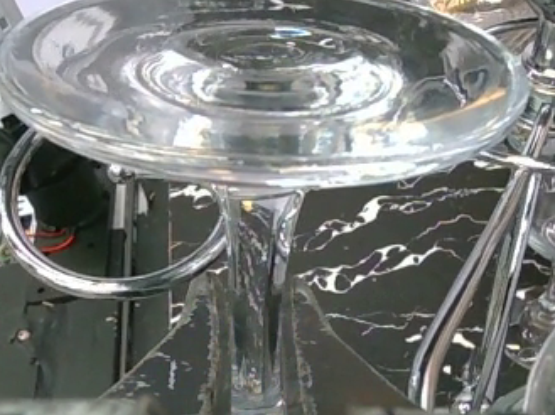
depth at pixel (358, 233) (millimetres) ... 551
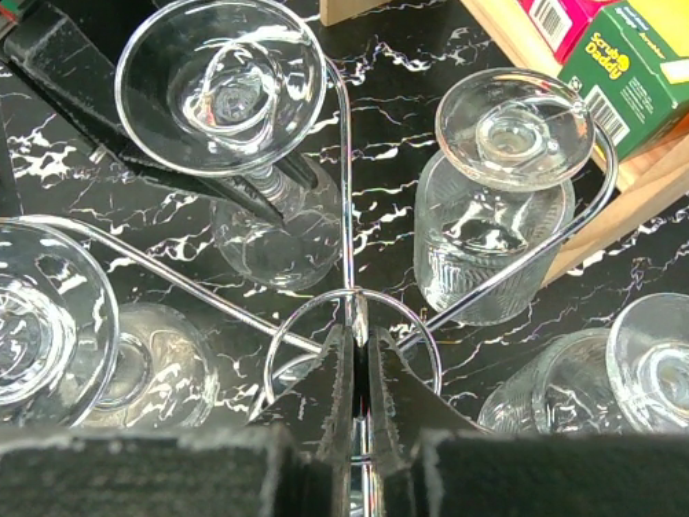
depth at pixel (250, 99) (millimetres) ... 195
